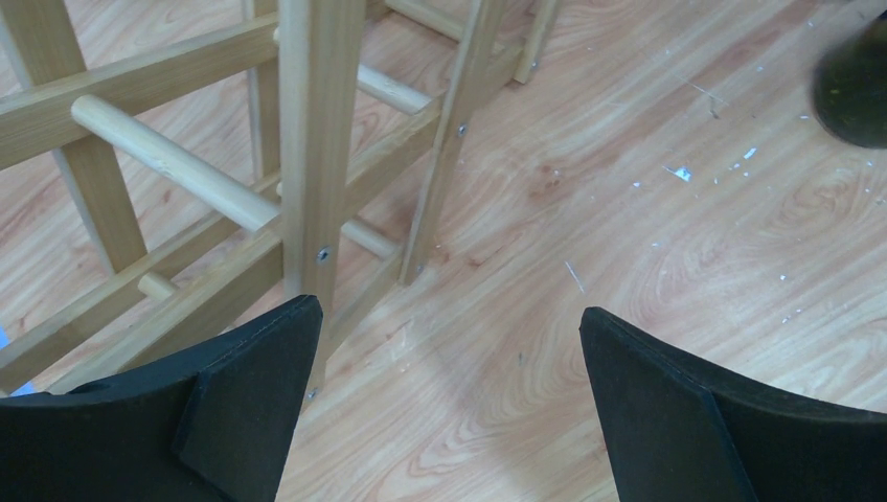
**Question:** how far is the dark wine bottle away from the gripper tips
A rough figure will do.
**Answer:** Estimated at 273 mm.

